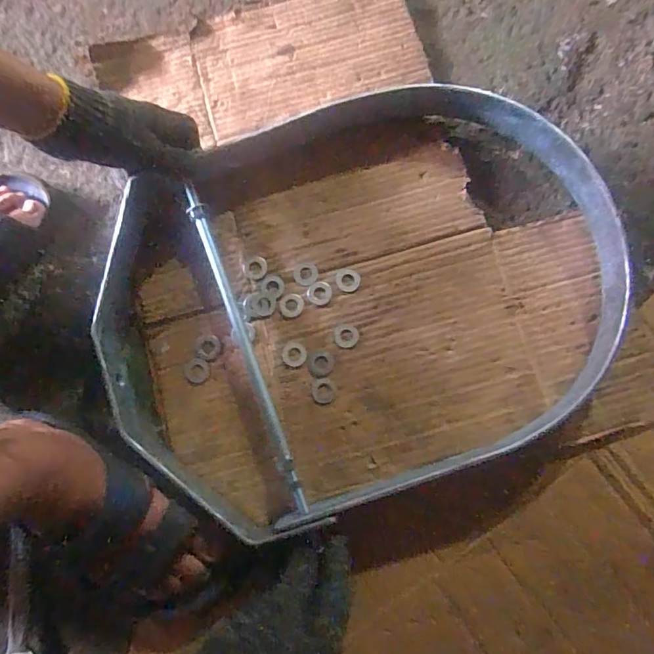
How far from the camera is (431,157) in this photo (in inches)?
19.79

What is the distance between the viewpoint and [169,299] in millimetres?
489

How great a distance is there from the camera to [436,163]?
50.1 cm

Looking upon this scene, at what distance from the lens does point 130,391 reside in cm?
46.5

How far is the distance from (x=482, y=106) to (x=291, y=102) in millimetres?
209

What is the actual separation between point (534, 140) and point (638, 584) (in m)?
0.444

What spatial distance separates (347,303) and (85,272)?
0.950ft

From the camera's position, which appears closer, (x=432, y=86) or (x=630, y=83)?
(x=432, y=86)

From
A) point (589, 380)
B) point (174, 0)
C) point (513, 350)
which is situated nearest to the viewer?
point (589, 380)

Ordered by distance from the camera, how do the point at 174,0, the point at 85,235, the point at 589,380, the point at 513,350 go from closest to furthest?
the point at 589,380
the point at 513,350
the point at 85,235
the point at 174,0

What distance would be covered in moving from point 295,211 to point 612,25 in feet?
1.447

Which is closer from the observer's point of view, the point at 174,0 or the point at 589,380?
the point at 589,380

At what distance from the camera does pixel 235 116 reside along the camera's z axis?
1.732 ft

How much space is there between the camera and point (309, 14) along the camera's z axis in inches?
21.24

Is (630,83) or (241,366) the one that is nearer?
(241,366)

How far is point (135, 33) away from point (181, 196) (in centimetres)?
24.0

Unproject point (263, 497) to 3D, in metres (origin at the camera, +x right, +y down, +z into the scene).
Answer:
(-0.061, 0.164, 0.446)

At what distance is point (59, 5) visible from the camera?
57.9 centimetres

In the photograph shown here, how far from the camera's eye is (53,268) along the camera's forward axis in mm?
509

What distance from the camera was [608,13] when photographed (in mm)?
552

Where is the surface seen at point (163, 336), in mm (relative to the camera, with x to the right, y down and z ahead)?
(-169, 10, 481)

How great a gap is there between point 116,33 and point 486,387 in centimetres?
58.8

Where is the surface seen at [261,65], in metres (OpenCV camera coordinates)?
(-0.075, -0.299, 0.531)
